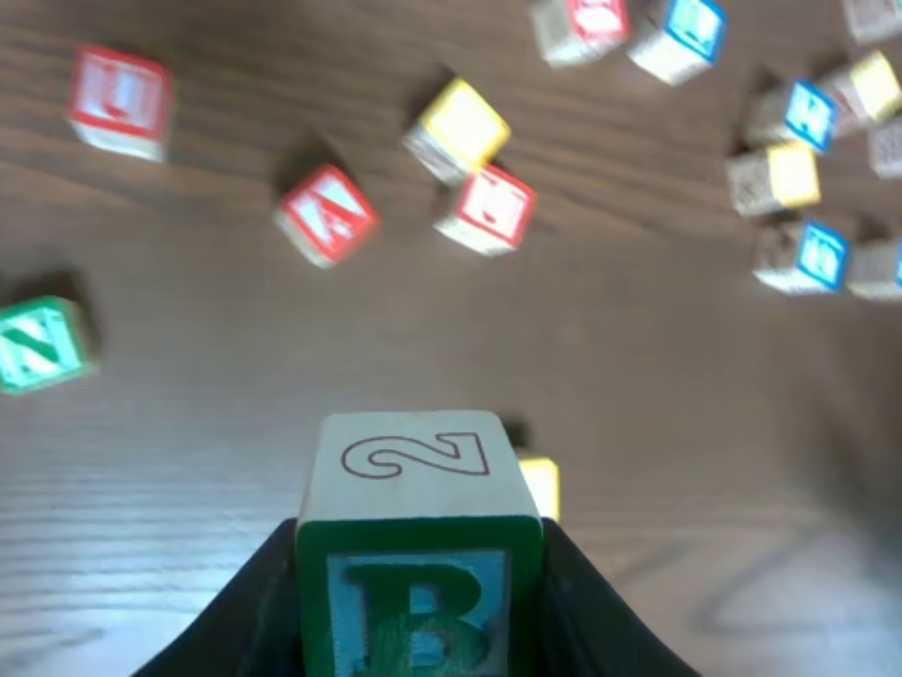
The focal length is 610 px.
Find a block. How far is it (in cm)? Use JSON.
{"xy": [421, 529], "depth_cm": 7.3}
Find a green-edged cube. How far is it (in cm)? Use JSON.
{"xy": [36, 346], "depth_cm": 22.4}
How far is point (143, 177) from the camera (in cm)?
26.2
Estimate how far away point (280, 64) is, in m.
0.280
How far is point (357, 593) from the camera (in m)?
0.075
